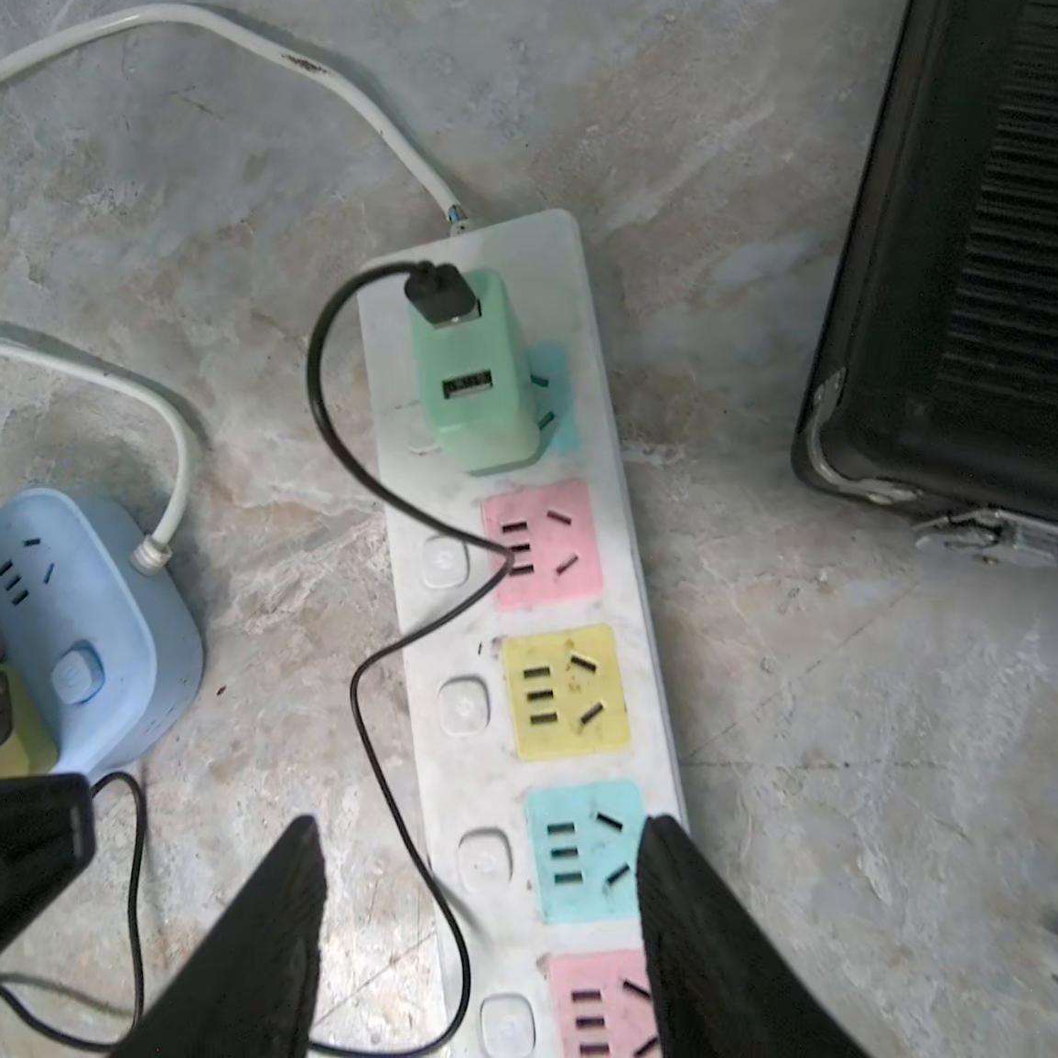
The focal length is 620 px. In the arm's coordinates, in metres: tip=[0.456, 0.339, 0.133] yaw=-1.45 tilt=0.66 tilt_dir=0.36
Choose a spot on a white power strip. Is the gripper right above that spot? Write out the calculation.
White power strip: pixel (543, 777)
Going straight down, the gripper lands at: (529, 742)
Offset right in the image ≈ 0.004 m
Offset up in the image ≈ -0.010 m
Image right, in the arm's axes = (cos(yaw), sin(yaw)) = (cos(-1.45), sin(-1.45)) = (0.121, -0.993)
Image up, in the arm's axes = (-sin(yaw), cos(yaw)) = (0.993, 0.121)
Move = offset right * image right + offset up * image up = 0.004 * (0.121, -0.993) + (-0.010) * (0.993, 0.121) = (-0.009, -0.005) m
Goal = tip + move = (0.456, 0.339) + (-0.009, -0.005) = (0.447, 0.334) m
Length of the move = sqrt((-0.009)^2 + (-0.005)^2) = 0.010 m
Lined up (within 0.02 m)? 0.010 < 0.02, so yes
